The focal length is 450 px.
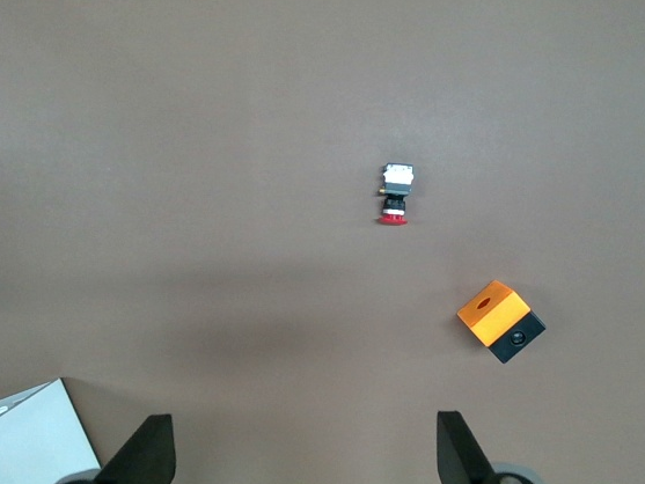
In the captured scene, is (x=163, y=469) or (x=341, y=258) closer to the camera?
(x=163, y=469)

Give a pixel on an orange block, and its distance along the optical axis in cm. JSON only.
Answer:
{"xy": [497, 319], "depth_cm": 54.4}

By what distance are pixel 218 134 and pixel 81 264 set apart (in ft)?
0.89

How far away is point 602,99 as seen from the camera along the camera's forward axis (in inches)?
22.71

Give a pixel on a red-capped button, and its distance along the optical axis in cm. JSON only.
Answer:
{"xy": [396, 195], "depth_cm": 58.4}

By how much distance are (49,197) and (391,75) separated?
0.50 meters

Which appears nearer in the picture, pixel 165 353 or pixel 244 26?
pixel 244 26

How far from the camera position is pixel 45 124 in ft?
2.04

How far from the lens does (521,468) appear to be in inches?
25.33

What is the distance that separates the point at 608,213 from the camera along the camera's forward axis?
1.947 ft

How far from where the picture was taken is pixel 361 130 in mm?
599

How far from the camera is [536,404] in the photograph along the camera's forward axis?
631mm

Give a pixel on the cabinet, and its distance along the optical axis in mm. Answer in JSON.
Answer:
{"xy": [14, 441], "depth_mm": 545}

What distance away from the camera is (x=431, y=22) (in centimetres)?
57.8

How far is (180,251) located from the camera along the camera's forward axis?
633 millimetres

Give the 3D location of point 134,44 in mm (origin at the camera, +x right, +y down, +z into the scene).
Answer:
(-247, -260, 604)

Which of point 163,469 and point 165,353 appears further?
point 165,353

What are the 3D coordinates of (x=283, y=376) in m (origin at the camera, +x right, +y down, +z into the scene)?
(-0.057, 0.196, 0.646)

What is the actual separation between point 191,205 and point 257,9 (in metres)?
0.27

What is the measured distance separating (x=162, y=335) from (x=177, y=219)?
170mm
